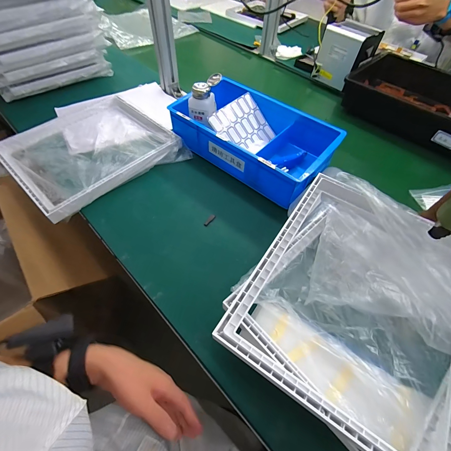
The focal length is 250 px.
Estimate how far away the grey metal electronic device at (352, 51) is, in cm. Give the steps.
Opposite edges: (358, 22), (332, 88)
Physical span ≈ 21.9 cm
Span in the image = √((358 − 332)² + (88 − 22)²) = 71 px
Distance = focal length × physical span / span in the image = 250 × 21.9 / 71 = 77.1 cm
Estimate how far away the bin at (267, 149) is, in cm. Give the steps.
Opposite edges: (176, 100), (311, 181)
Physical span ≈ 36.1 cm
Span in the image = √((311 − 176)² + (181 − 100)²) = 157 px
Distance = focal length × physical span / span in the image = 250 × 36.1 / 157 = 57.5 cm
